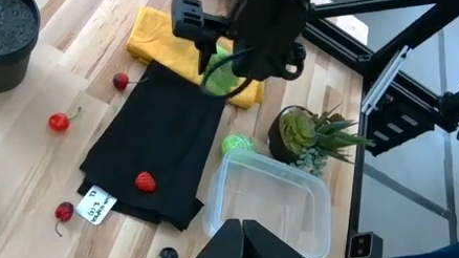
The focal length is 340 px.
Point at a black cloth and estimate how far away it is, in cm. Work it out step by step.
Location: (156, 138)
Opposite edges: (111, 124), (201, 175)
Size in the image = sqrt((201 - 111)^2 + (175 - 124)^2) = 103 px
True size: about 14.6 cm
Depth = focal length * true size / size in the image = 340 * 14.6 / 103 = 48.2 cm
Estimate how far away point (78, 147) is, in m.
0.454
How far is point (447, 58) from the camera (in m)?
2.612
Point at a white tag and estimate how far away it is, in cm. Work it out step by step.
Location: (95, 205)
Opposite edges: (86, 218), (105, 192)
Size in the image = sqrt((105 - 86)^2 + (218 - 192)^2) = 32 px
True size: about 4.1 cm
Depth = focal length * true size / size in the image = 340 * 4.1 / 32 = 43.6 cm
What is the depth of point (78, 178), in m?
0.440
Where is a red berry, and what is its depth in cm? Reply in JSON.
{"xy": [145, 181], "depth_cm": 45.4}
